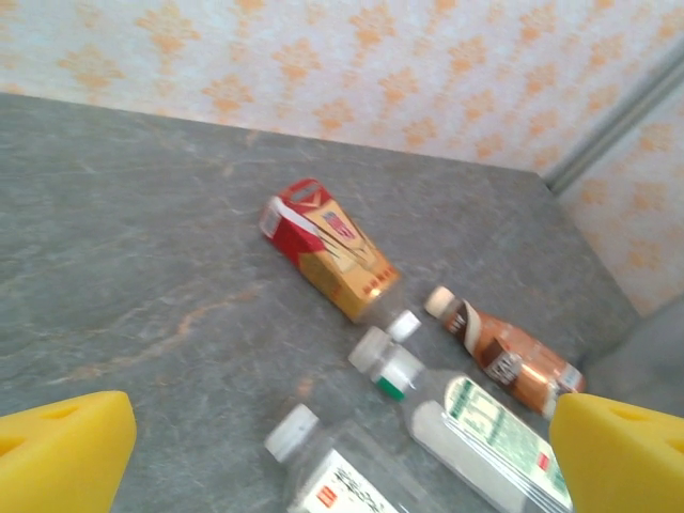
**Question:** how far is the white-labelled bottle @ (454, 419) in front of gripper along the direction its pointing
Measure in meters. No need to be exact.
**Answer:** 0.17 m

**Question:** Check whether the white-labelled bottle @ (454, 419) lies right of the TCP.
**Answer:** yes

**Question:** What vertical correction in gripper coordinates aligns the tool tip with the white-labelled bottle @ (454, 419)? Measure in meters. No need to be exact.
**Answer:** 0.18 m down

